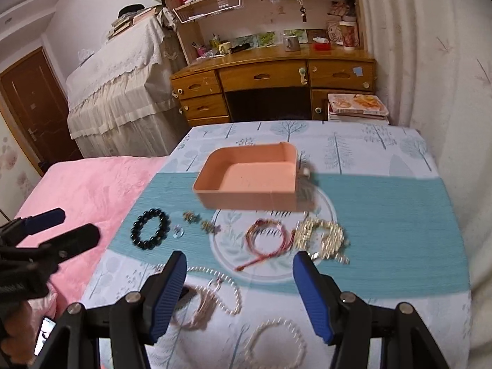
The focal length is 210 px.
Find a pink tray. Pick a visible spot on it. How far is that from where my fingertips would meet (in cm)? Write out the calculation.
Where the fingertips would meet: at (241, 258), depth ≈ 12.9 cm
Pink tray: at (247, 178), depth ≈ 41.5 cm
Ahead = object depth − fingertip depth = 41.5 − 12.9 = 28.6 cm
Right of the fingertips ≈ 1.4 cm
Down from the fingertips ≈ -7.7 cm
Total distance = √(ahead² + right² + down²) = √(28.6² + 1.4² + (-7.7)²) = 29.7 cm
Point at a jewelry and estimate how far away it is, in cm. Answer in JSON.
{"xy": [280, 321], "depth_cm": 22.8}
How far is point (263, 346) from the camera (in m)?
0.21
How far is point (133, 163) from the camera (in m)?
0.85
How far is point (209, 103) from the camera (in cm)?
123.2
